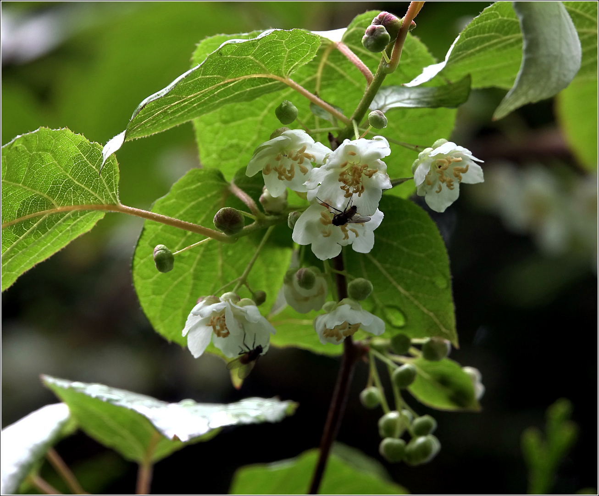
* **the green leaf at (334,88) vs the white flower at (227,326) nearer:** white flower
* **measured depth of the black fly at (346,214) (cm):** 18
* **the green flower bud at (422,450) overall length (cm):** 1
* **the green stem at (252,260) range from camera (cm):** 19
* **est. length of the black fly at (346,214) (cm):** 1
